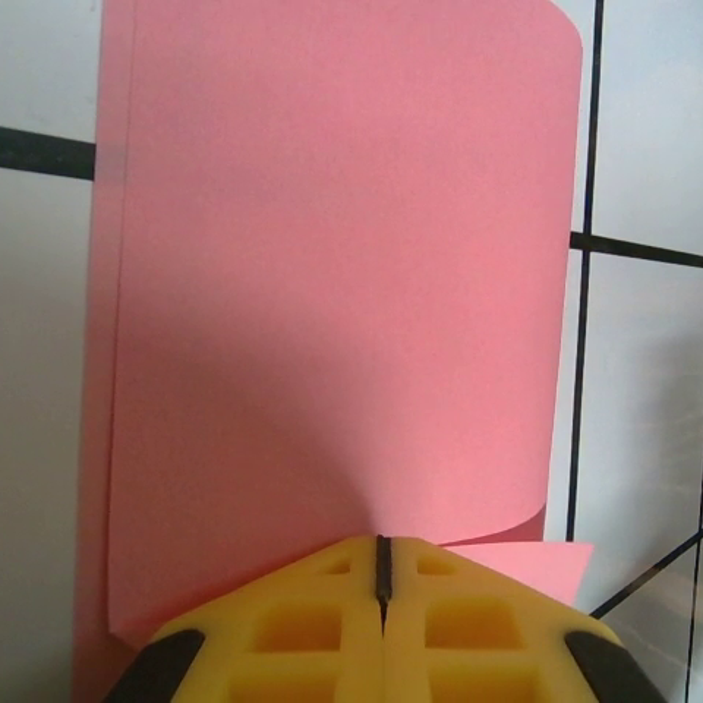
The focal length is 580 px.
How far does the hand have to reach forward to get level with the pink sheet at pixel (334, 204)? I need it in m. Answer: 0.018
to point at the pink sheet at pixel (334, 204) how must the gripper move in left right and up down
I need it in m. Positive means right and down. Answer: [-0.008, -0.054]
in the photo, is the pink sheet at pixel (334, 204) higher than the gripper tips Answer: yes
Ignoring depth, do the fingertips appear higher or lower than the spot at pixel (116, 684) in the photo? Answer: higher
